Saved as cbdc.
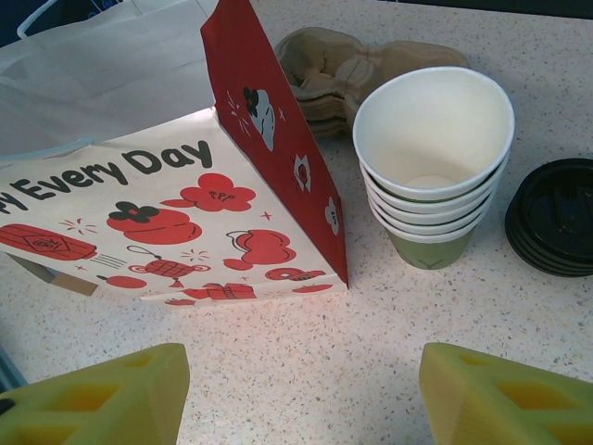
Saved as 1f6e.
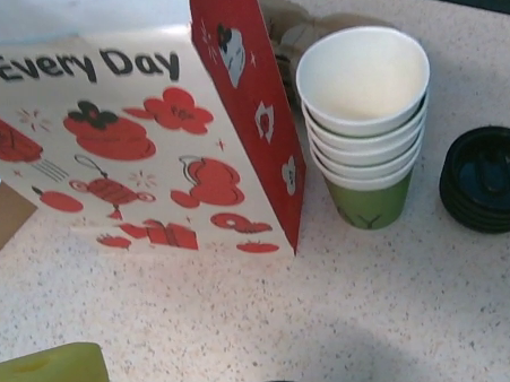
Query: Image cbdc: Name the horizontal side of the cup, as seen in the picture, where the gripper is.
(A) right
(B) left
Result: (B)
